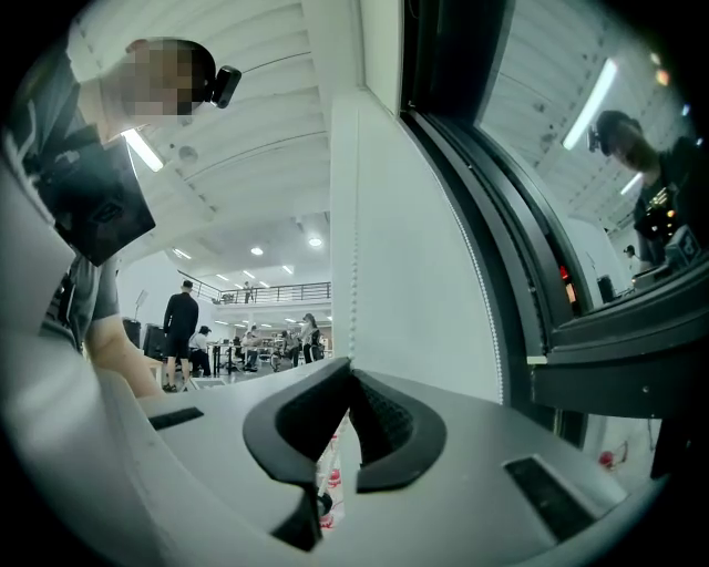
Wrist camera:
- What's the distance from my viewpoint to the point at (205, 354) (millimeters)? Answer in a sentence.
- From the viewpoint of this photo, the point at (205, 354) is 2501mm away.
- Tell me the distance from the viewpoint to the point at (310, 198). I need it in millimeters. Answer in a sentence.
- Along the camera's viewing axis, the point at (310, 198) is 1700mm out.
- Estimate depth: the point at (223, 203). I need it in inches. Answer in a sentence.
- Seen from the camera, the point at (223, 203) lies at a depth of 67.0in.
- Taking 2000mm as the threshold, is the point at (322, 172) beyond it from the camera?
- No.
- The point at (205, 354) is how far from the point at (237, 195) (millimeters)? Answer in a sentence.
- The segment joining the point at (237, 195) and the point at (205, 354) has a length of 2970mm.
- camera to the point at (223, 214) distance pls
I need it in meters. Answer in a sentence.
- The distance from the camera to the point at (223, 214) is 1.758m.
